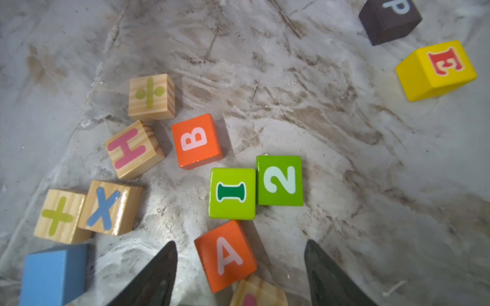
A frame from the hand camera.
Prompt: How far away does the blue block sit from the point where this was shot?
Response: The camera sees the blue block at a depth of 108 mm.

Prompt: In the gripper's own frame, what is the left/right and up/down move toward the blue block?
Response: The end effector points straight at the blue block after shifting 118 mm to the left and 22 mm down.

